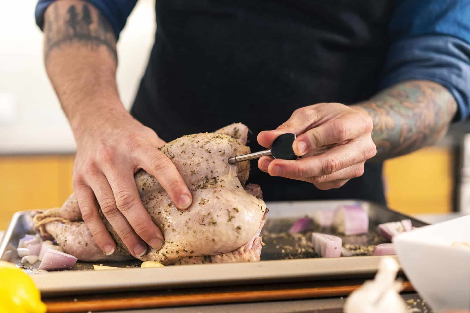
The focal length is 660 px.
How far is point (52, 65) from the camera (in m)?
1.03
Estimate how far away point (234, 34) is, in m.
1.09
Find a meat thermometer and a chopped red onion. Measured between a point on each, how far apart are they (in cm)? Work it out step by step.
Meat thermometer: pixel (274, 151), depth: about 75.6 cm
Chopped red onion: pixel (57, 260), depth: about 81.6 cm
Difference in the image plane: about 29.8 cm
Depth difference = 81.6 - 75.6 = 6.0 cm
Straight-line distance = sqrt(difference in the image plane^2 + depth difference^2) = sqrt(29.8^2 + 6.0^2) = 30.4 cm
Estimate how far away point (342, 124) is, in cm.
77.4
